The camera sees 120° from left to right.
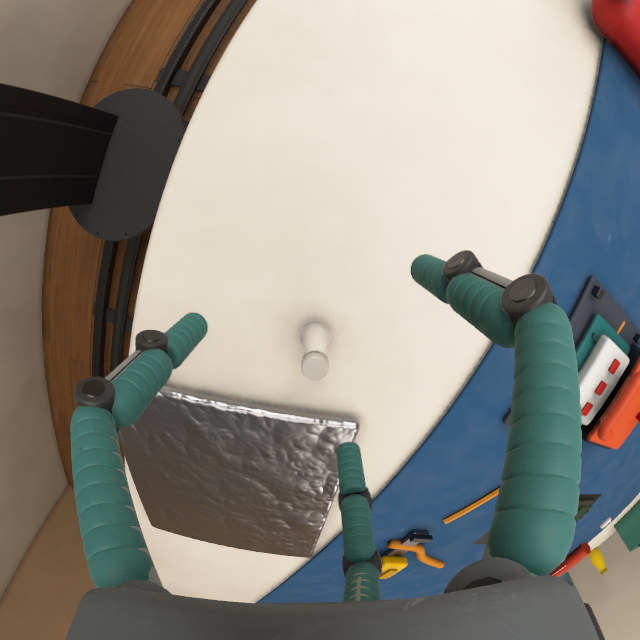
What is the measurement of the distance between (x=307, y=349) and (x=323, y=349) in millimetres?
11

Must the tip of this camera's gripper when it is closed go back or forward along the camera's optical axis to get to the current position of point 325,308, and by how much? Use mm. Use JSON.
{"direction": "forward", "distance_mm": 72}

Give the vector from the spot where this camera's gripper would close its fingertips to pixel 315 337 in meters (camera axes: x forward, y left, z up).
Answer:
(0.055, 0.004, 0.008)

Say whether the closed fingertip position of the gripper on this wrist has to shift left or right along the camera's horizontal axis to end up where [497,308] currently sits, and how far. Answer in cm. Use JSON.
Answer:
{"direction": "right", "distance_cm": 4.7}

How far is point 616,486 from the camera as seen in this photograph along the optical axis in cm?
39.2

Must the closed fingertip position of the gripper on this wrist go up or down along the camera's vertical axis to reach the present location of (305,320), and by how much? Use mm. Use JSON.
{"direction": "up", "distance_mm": 20}

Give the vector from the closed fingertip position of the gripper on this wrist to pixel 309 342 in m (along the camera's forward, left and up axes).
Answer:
(0.051, 0.009, 0.005)

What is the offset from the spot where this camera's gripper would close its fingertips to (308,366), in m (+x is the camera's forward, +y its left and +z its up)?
(0.028, 0.009, -0.009)

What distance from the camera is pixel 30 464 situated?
1045 mm

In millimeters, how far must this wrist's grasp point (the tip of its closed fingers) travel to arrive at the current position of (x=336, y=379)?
102

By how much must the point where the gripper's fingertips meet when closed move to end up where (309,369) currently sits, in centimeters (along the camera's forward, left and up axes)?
(2.9, 0.8, -1.1)

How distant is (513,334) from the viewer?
7.0cm

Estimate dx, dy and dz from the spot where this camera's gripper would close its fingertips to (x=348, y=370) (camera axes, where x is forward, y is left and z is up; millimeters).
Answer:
(93, -23, -23)

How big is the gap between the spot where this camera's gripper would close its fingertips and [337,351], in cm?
8.7

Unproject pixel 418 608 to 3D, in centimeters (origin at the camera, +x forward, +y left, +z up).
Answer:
(1.8, -0.9, -2.6)

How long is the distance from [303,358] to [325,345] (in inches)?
1.11

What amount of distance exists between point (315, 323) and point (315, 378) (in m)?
0.052

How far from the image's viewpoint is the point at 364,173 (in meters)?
0.200

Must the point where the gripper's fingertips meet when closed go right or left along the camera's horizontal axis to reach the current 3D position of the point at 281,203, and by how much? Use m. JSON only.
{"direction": "left", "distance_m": 0.029}

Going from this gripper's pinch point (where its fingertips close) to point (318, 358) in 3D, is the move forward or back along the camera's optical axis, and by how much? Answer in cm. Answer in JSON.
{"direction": "forward", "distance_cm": 2.6}
